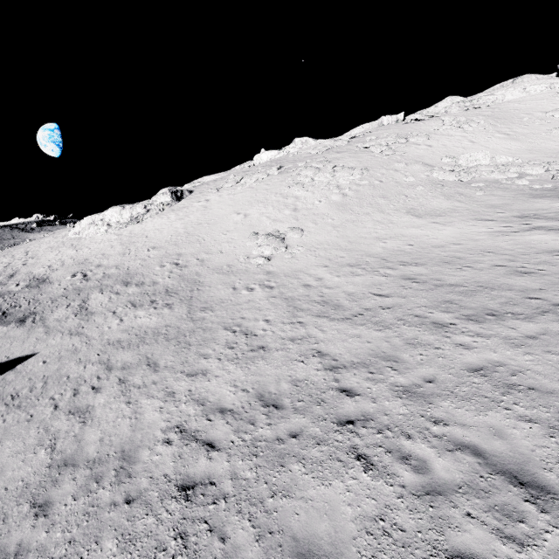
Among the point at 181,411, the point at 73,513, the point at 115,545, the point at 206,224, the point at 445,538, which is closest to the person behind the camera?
the point at 445,538

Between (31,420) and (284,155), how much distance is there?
42.7 metres

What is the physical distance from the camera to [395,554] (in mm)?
4785

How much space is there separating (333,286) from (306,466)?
369 inches

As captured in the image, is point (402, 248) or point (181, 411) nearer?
point (181, 411)

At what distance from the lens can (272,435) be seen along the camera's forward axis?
744 cm

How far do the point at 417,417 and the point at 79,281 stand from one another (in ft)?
76.9

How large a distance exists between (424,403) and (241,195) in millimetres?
27830

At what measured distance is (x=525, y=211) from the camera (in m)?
17.9

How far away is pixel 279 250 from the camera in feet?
63.3

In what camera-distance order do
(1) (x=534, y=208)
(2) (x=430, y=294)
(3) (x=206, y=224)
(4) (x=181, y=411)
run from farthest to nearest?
(3) (x=206, y=224) > (1) (x=534, y=208) > (2) (x=430, y=294) > (4) (x=181, y=411)

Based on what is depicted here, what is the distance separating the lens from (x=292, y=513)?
5.66 m

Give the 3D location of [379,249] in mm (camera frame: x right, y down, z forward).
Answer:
(6211, -1872, 17359)

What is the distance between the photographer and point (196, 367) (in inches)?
423

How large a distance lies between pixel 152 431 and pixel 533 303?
13606 mm

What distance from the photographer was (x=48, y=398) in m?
10.4

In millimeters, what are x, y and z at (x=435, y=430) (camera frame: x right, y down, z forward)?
(3709, 3584, 6648)

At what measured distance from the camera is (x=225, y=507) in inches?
237

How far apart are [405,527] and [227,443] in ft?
14.5

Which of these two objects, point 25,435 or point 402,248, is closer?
point 25,435

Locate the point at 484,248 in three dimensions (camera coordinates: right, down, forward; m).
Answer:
(10.83, -1.64, 14.78)

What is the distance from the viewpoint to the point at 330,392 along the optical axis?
838 cm

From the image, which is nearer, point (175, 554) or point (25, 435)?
point (175, 554)
